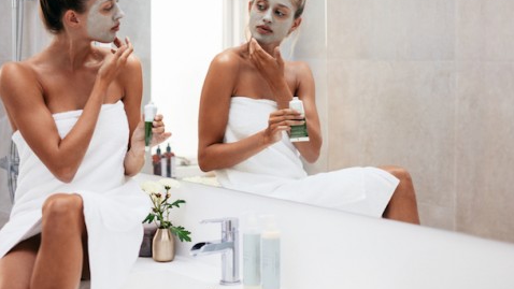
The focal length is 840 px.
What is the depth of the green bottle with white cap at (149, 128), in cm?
229.9
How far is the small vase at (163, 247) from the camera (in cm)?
233.2
